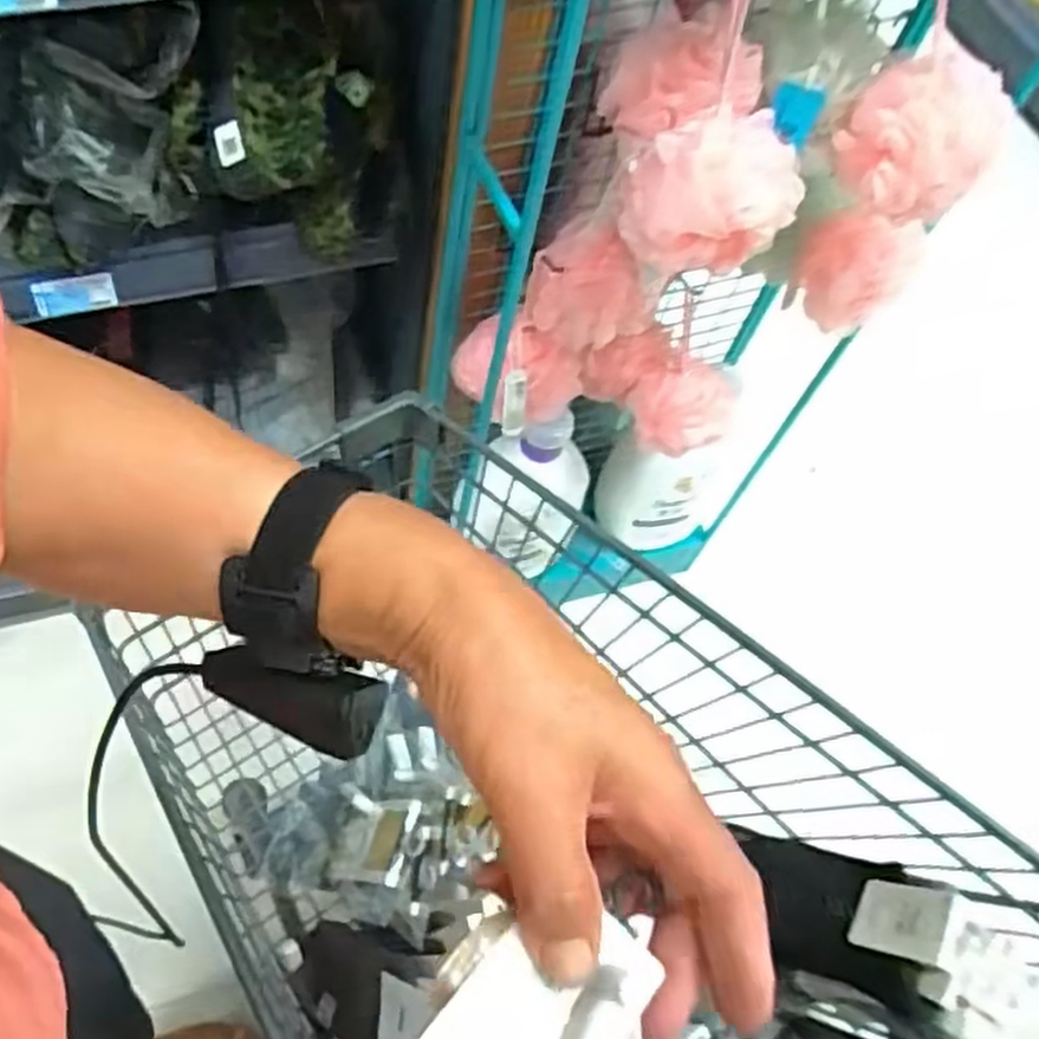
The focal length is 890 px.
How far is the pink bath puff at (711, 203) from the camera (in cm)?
71.3
